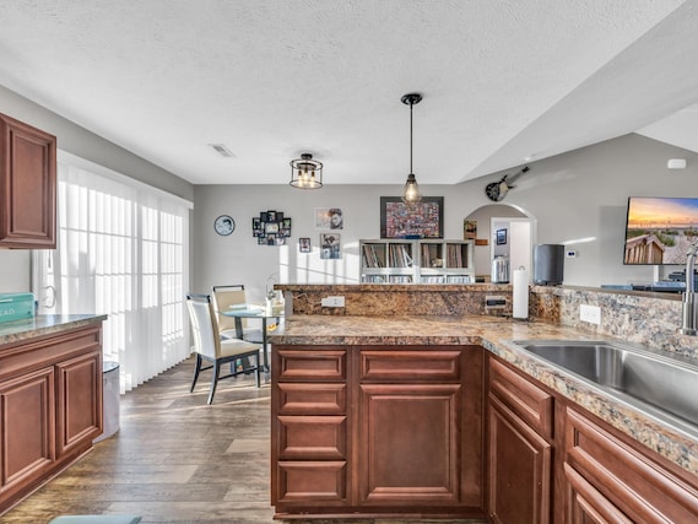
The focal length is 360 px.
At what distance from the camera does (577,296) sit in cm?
185

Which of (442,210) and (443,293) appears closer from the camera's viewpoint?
(443,293)

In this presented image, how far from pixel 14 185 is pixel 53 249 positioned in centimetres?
50

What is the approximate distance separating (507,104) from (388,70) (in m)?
0.98

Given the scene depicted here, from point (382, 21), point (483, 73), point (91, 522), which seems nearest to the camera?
point (91, 522)

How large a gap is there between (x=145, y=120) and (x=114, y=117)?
0.65 ft

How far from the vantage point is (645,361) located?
1.30m

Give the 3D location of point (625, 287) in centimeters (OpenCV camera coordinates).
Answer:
(364, 34, 466)

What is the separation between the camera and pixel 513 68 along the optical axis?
1.98 m

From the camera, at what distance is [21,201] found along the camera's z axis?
6.73ft

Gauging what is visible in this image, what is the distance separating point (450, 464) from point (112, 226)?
334 cm

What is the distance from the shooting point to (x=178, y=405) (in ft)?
10.1

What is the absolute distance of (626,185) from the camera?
4.83 m

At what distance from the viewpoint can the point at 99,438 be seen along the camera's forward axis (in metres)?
2.45

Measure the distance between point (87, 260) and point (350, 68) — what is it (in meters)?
2.60

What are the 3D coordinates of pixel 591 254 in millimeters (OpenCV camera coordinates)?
(3343, -100, 4864)

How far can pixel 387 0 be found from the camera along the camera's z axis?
1.47m

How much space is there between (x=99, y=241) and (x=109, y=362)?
1.08 meters

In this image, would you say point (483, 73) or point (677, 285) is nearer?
point (483, 73)

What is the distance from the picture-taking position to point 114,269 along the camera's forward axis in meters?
3.30

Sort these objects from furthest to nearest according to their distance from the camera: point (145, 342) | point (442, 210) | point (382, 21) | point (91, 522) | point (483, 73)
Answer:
point (442, 210) → point (145, 342) → point (483, 73) → point (382, 21) → point (91, 522)

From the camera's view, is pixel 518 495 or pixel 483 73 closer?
pixel 518 495

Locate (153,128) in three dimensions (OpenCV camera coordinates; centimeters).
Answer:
(-158, -108, 288)
